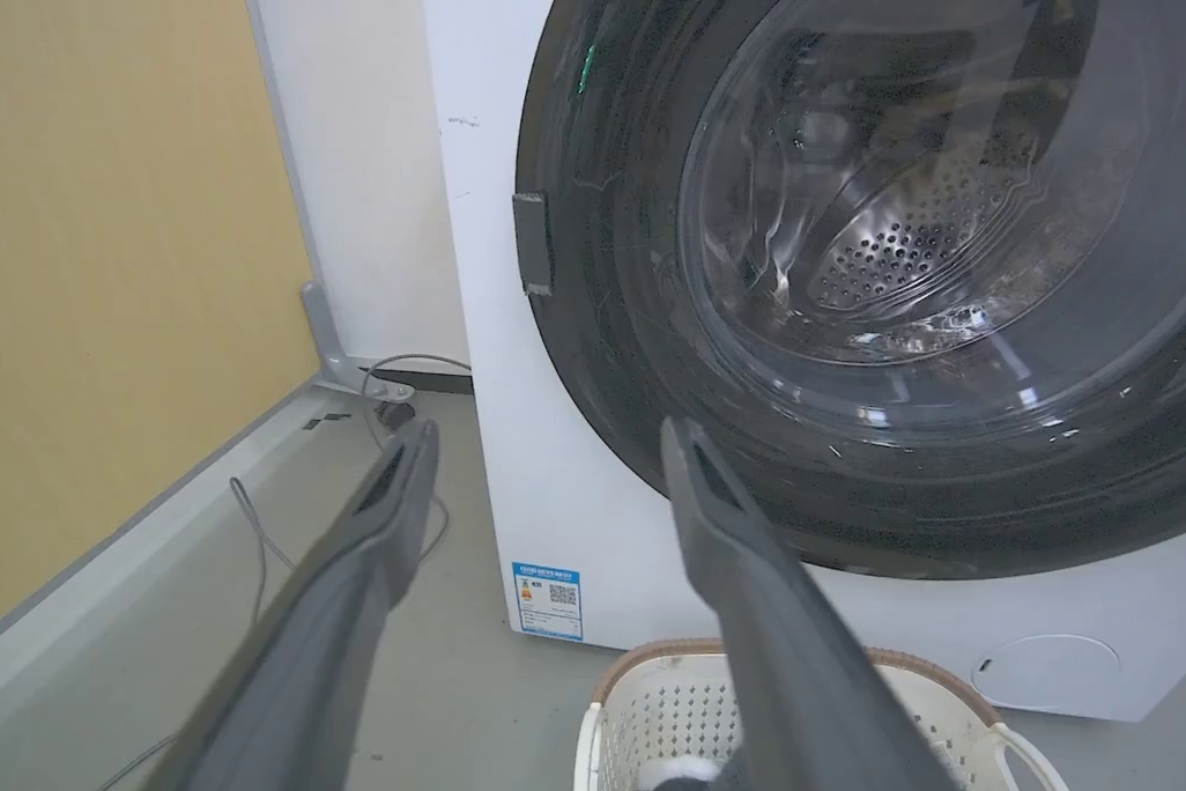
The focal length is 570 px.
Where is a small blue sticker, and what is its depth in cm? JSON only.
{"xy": [548, 588], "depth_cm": 57.3}
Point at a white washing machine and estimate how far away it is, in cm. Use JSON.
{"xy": [892, 233], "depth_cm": 37.8}
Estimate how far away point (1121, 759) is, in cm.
49.1
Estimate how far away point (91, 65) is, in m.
0.64
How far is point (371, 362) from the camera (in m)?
1.17
